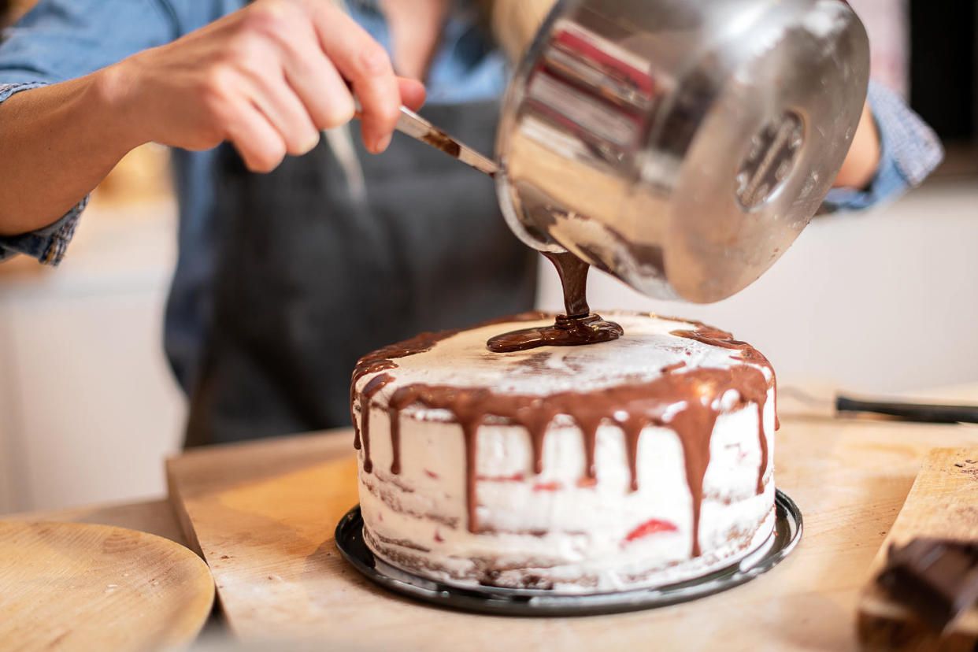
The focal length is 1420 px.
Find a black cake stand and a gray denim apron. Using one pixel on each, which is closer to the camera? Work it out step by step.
Black cake stand: at (567, 603), depth ≈ 77.2 cm
Gray denim apron: at (347, 275), depth ≈ 128.7 cm
Compare the depths: 77.2 < 128.7
Closer: black cake stand
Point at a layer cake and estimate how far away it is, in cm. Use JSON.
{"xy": [565, 456], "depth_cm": 78.0}
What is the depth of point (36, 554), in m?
0.889
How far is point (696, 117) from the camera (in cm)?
71.0
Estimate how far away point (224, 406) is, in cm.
126.6
